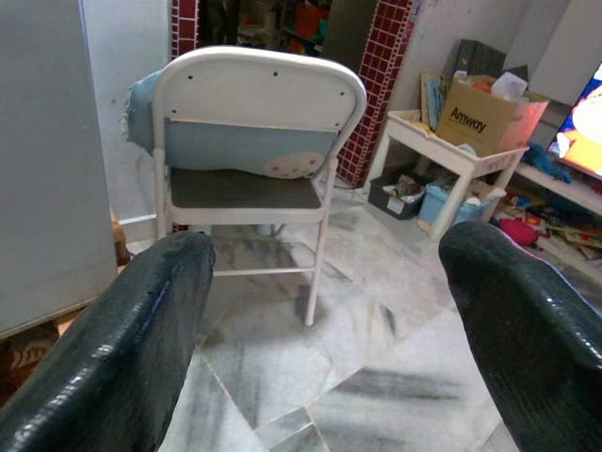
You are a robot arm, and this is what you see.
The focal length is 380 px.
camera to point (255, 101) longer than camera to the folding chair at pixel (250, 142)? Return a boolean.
False

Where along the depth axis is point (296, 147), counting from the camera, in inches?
About 35.8 in

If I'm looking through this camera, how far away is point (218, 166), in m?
About 0.940 m

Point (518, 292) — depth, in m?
About 0.069 m

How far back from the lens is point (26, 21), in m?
About 0.510 m

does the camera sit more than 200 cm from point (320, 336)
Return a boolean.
False

